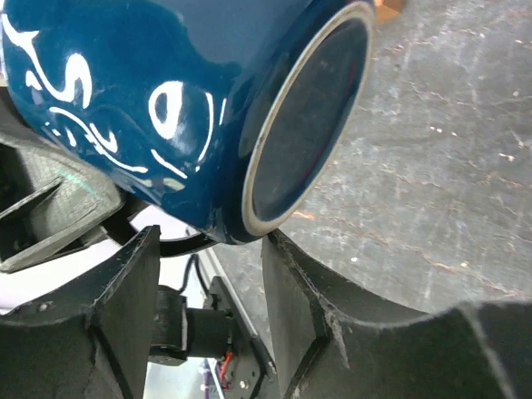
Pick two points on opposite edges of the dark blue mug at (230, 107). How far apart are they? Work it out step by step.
Real span ≈ 10.3 cm
Edge pixels: (16, 107), (354, 107)
Span in pixels = 354 - 16 = 338 px
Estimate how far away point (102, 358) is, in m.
0.069
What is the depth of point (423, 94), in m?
0.322
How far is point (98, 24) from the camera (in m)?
0.092
